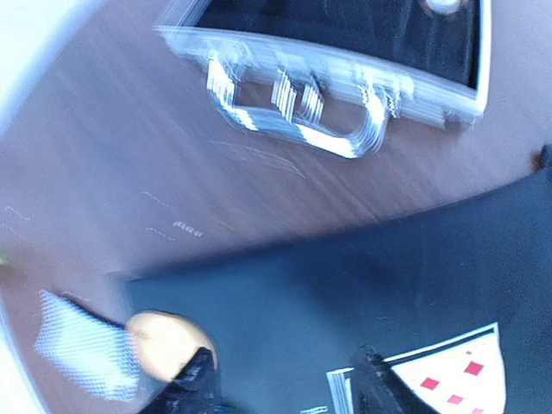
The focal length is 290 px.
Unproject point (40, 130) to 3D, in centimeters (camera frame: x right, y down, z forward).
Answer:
(-27.3, -8.5, 25.0)

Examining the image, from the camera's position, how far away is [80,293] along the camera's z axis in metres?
0.196

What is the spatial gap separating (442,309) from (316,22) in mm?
198

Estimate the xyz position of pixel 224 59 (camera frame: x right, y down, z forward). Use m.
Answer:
(-0.034, -0.090, 0.165)

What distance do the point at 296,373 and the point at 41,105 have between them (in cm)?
38.7

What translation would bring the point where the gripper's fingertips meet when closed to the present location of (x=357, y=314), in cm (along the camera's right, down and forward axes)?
(3.9, 0.2, 5.0)

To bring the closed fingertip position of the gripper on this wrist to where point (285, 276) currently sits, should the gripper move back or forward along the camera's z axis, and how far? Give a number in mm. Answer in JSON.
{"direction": "forward", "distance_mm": 60}

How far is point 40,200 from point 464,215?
353mm

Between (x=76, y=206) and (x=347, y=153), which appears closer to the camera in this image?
(x=347, y=153)

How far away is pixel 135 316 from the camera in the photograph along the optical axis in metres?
0.166

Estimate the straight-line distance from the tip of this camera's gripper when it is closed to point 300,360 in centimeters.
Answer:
6.2

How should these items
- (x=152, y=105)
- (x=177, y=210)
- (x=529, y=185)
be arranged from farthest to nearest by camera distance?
(x=152, y=105) > (x=177, y=210) > (x=529, y=185)

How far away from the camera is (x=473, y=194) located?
0.476 ft

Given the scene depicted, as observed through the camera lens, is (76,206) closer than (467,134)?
No

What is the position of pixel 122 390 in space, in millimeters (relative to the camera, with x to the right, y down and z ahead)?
(-123, 144, 173)

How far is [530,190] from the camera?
125 millimetres

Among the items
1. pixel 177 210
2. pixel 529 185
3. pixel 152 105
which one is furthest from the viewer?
pixel 152 105

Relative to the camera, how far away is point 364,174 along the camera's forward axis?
16.3cm

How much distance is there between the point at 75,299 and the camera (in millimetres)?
197

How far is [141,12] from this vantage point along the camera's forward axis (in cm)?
24.2

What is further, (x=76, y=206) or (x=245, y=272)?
(x=76, y=206)

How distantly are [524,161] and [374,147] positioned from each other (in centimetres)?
10.3

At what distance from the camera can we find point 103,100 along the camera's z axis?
22.7 cm

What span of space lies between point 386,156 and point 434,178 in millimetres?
31

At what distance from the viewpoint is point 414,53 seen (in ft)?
0.516

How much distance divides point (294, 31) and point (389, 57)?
6.8 centimetres

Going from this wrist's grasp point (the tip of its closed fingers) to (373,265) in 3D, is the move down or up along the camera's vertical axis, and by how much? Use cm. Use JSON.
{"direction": "up", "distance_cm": 2.4}
